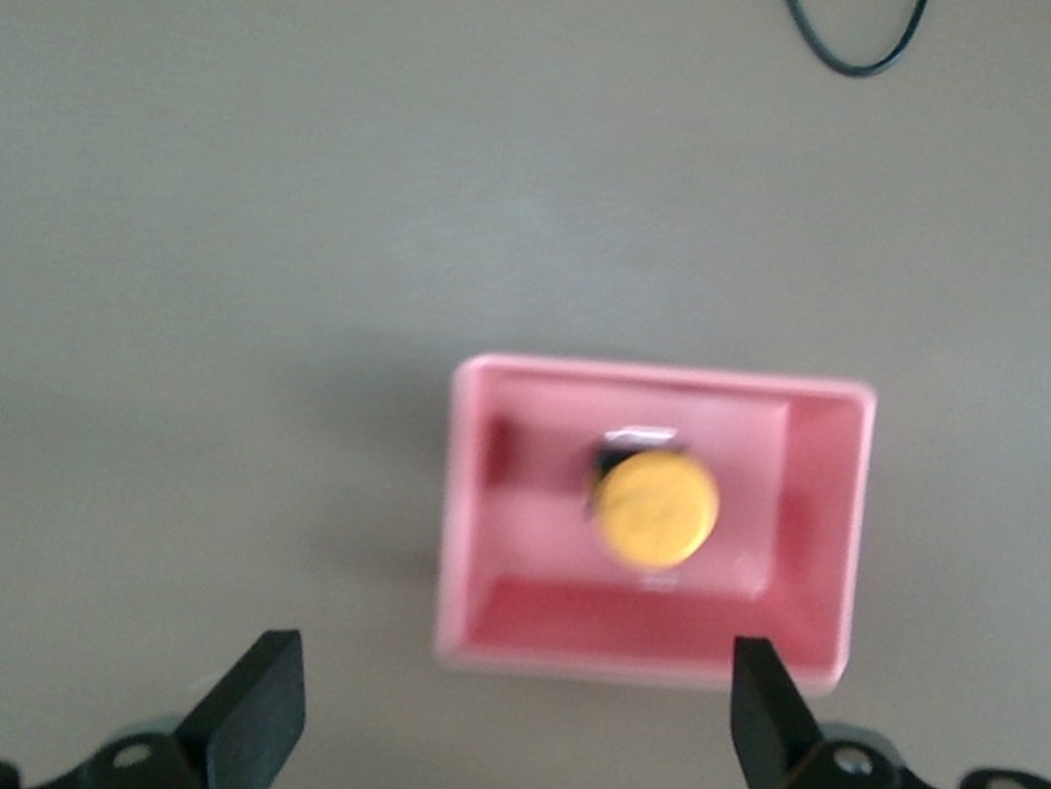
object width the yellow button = 4.1 cm
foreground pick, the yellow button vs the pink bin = The yellow button
